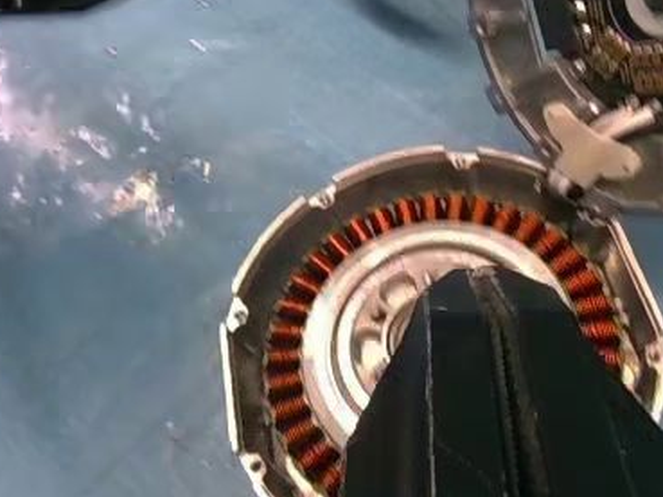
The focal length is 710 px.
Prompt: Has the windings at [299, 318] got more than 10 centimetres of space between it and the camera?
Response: Yep

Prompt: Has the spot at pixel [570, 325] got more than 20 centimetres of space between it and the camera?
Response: Nope

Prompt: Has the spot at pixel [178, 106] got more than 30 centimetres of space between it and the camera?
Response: Nope

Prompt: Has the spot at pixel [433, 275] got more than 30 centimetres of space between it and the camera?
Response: Nope

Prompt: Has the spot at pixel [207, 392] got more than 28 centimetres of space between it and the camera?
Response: Nope

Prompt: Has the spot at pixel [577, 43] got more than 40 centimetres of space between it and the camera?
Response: Nope

